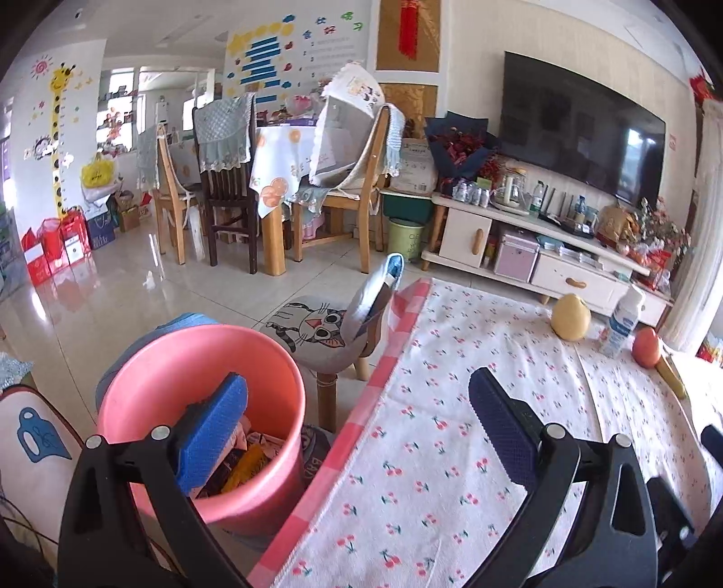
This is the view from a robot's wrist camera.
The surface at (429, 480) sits 21 centimeters from the camera.
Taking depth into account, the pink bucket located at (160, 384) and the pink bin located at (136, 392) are 4 centimeters apart.
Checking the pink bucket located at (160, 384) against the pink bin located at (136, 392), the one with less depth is the pink bin.
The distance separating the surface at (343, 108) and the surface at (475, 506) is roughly 153 centimeters.
